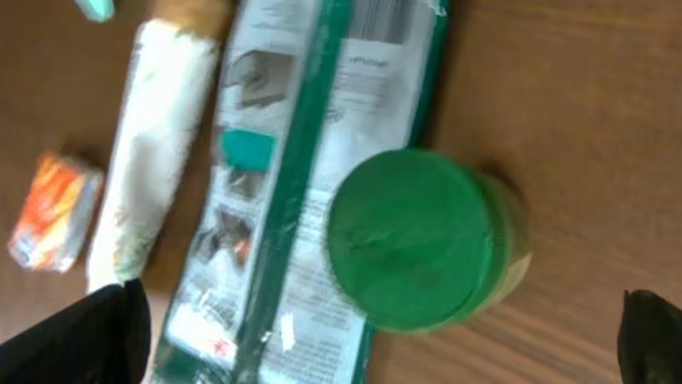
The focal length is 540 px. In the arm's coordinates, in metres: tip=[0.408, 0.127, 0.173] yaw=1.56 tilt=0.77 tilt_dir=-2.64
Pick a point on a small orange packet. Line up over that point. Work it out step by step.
Small orange packet: at (47, 242)
Where the gripper would land: (501, 283)
Offset right in the image ≈ -0.321 m
Offset up in the image ≈ 0.013 m
Image right, in the arm's axes = (cos(yaw), sin(yaw)) = (cos(1.56), sin(1.56)) = (0.011, 1.000)
Image up, in the arm's axes = (-sin(yaw), cos(yaw)) = (-1.000, 0.011)
Move = offset right × image right + offset up × image up = -0.321 × (0.011, 1.000) + 0.013 × (-1.000, 0.011) = (-0.017, -0.321) m
Goal = tip + move = (0.408, 0.127) + (-0.017, -0.321) = (0.391, -0.194) m
Length of the move = √((-0.017)² + (-0.321)²) = 0.321 m
Already lined up (within 0.02 m)? 0.321 ≥ 0.02, so no
